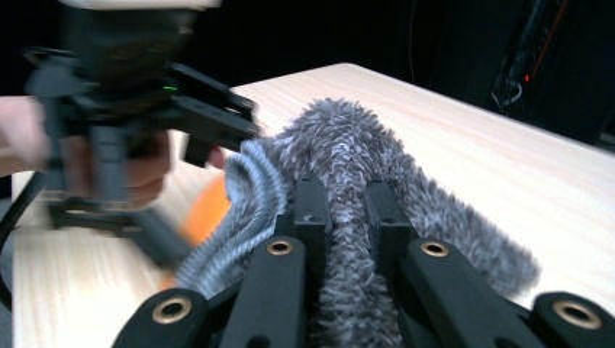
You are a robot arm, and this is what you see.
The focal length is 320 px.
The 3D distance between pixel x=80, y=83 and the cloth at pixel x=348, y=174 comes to 13.6cm.
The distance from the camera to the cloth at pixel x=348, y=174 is 9.6cm.
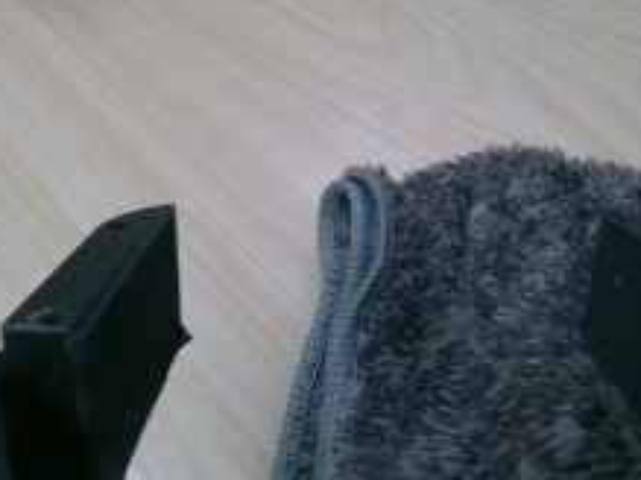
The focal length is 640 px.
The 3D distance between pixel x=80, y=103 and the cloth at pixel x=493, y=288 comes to 16.4cm.
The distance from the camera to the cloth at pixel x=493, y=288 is 14.5cm.
